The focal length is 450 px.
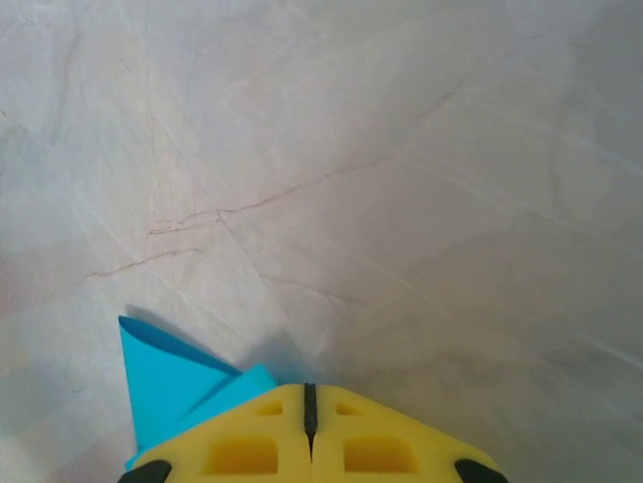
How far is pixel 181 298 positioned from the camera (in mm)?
122

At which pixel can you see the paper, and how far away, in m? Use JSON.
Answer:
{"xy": [167, 383], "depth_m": 0.130}

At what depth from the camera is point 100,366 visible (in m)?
0.162

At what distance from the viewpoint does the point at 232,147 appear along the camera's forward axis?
96 millimetres

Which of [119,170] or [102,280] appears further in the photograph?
[102,280]

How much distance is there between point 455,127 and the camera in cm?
7.0

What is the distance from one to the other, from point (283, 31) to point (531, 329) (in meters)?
0.066

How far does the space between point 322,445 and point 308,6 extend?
7.2 cm

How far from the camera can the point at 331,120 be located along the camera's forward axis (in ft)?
0.267

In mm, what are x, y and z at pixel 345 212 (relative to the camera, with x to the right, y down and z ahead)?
(4, -5, 85)

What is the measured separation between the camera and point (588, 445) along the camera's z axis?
0.071 metres

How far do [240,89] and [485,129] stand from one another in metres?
0.049

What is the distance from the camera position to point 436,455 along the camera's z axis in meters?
0.064

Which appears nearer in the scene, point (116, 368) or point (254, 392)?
point (254, 392)

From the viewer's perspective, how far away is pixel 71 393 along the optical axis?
185 millimetres

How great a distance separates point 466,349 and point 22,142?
0.156m

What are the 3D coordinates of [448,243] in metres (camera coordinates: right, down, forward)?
(0.021, 0.000, 0.075)

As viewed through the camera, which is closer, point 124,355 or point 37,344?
point 124,355
